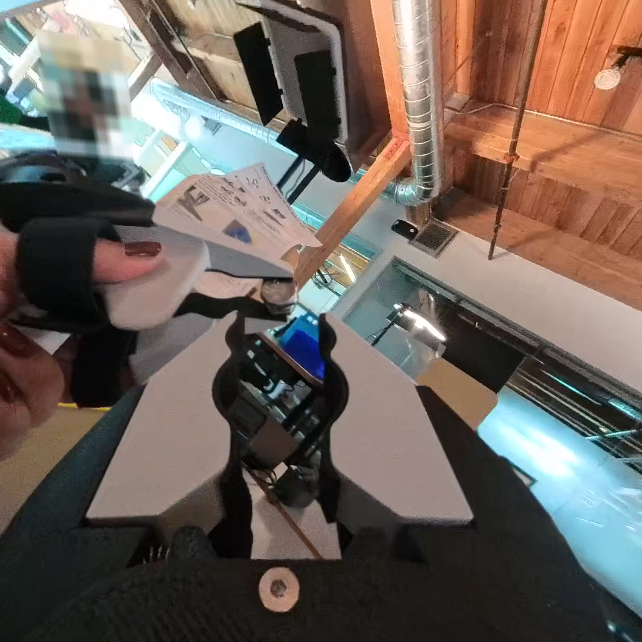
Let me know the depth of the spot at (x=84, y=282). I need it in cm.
about 11.0 cm
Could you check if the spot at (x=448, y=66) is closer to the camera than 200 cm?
nope
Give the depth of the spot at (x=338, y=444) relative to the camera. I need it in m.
about 0.077 m
